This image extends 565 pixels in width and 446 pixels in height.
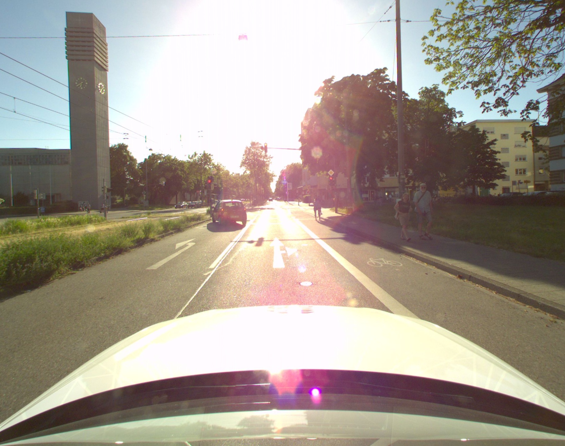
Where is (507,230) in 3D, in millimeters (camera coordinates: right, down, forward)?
(7280, 227, 9071)

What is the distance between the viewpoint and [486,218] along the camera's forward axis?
45.6 ft

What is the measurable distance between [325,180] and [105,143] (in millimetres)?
47965

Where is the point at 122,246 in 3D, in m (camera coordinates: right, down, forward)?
(-4.77, 0.67, 8.58)

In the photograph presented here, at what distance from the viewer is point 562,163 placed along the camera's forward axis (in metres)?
34.8

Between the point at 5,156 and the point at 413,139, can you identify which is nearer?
the point at 413,139

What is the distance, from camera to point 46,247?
5949 millimetres

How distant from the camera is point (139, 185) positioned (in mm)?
76830

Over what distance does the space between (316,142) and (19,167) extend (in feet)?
264

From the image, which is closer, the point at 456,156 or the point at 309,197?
the point at 456,156

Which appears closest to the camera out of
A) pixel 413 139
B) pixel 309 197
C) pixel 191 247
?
pixel 191 247

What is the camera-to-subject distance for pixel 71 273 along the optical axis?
615cm

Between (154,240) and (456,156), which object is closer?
(154,240)

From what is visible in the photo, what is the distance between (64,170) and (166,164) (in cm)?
2331

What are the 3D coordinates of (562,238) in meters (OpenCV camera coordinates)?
(7.25, 0.38, 7.26)

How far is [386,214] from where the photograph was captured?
59.7 feet

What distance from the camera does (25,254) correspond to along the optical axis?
5.43m

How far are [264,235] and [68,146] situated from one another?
207 feet

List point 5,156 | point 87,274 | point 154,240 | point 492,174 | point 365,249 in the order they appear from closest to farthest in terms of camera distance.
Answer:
point 87,274 < point 365,249 < point 154,240 < point 492,174 < point 5,156

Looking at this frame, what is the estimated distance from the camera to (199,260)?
741cm

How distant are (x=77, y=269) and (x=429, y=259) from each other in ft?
26.3

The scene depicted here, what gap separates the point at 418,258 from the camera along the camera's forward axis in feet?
23.0

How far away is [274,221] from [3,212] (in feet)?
181
